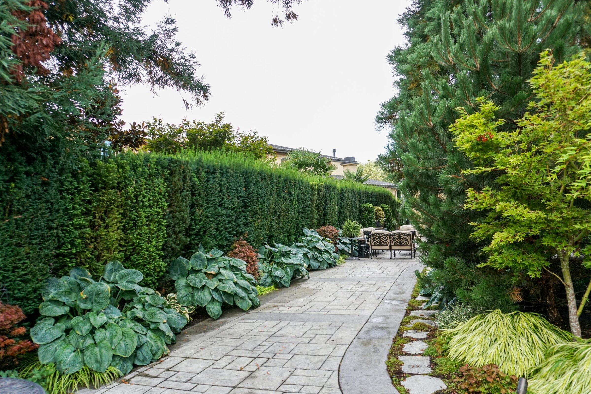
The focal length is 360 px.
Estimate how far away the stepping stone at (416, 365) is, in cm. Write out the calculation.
Edges: (401, 367), (430, 368)
Physical span ≈ 28.3 cm
Span in the image = √((430 − 401)² + (368 − 367)²) = 29 px
Distance from the camera = focal length × physical span ÷ span in the image = 360 × 28.3 ÷ 29 = 351.3 cm
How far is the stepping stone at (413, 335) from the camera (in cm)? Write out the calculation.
Edges: (403, 333), (427, 336)
Physical span ≈ 29.0 cm
Span in the image = √((427 − 403)² + (336 − 333)²) = 24 px
Distance from the camera = focal length × physical span ÷ span in the image = 360 × 29.0 ÷ 24 = 435.0 cm
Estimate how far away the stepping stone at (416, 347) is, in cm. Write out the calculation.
Edges: (403, 347), (427, 347)
Physical span ≈ 26.0 cm
Span in the image = 427 − 403 = 24 px
Distance from the camera = focal length × physical span ÷ span in the image = 360 × 26.0 ÷ 24 = 390.0 cm
